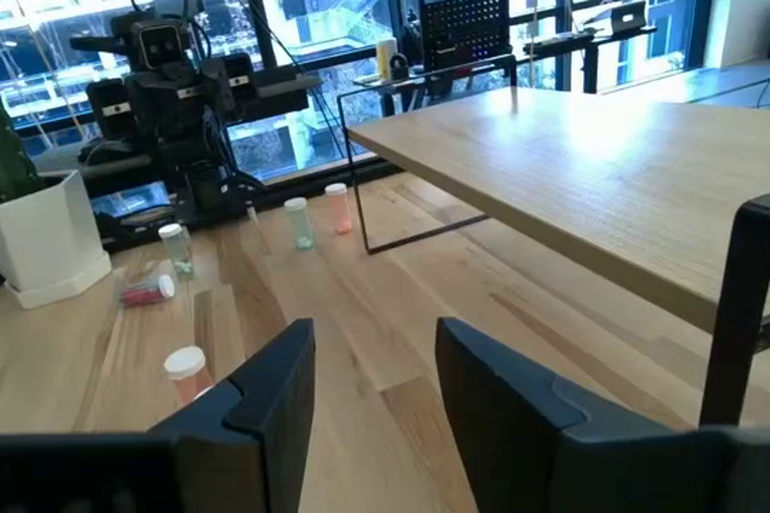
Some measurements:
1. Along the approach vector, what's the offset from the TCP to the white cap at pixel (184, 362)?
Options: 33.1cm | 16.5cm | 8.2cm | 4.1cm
16.5cm
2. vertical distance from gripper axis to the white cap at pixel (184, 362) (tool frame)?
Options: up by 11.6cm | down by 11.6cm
down by 11.6cm
